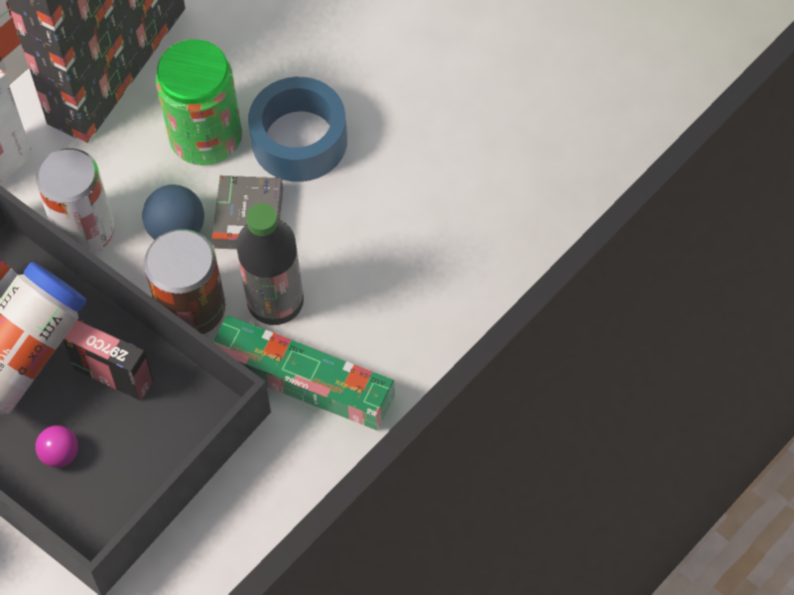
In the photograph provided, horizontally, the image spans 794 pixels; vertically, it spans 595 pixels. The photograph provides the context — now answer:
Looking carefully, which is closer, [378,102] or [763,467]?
[378,102]

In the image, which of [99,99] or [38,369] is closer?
[38,369]

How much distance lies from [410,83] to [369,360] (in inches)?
13.66

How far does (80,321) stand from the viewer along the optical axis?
2.249 metres

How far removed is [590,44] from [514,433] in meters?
0.647

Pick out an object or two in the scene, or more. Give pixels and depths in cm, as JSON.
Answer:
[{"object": "box", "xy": [108, 359], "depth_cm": 222.9}]

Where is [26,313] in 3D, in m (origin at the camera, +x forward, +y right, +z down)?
(2.192, -0.370, 0.016)

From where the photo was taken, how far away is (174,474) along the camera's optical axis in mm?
2170

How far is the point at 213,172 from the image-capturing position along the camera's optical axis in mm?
2416

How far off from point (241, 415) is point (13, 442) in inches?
9.78

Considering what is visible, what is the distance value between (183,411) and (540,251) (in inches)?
16.52

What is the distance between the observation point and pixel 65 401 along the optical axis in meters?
2.290

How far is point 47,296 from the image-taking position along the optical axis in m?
2.196

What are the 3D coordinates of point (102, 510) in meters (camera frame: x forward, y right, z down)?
(2.232, -0.299, 0.217)

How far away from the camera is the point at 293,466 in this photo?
2.252 meters

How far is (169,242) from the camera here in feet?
7.385

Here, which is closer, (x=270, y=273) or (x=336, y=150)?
(x=270, y=273)

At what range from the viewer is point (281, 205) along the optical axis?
2390 millimetres
